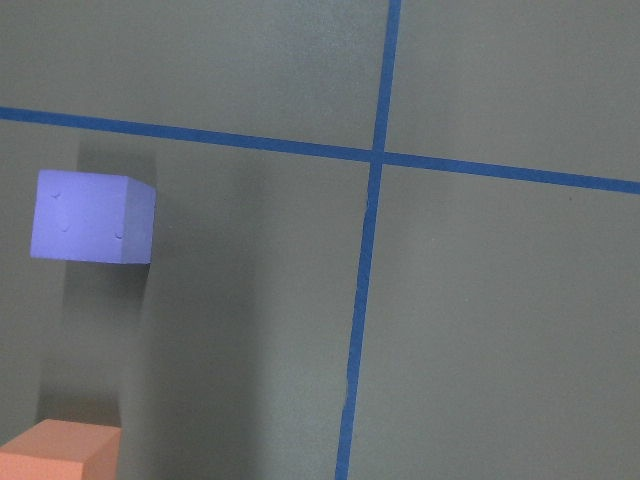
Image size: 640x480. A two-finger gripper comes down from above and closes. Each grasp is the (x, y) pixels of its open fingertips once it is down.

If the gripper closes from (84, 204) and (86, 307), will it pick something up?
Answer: No

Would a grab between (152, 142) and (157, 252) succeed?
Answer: No

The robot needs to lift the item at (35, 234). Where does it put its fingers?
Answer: [[80, 277], [106, 160]]

